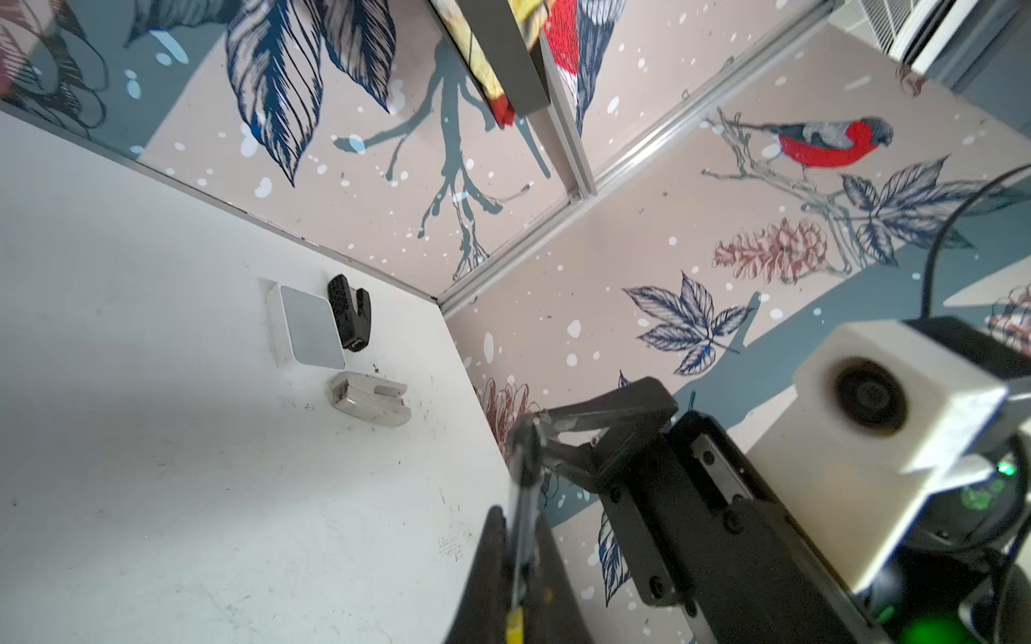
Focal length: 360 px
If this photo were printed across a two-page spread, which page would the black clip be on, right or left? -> left
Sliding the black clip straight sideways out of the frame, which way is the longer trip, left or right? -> right
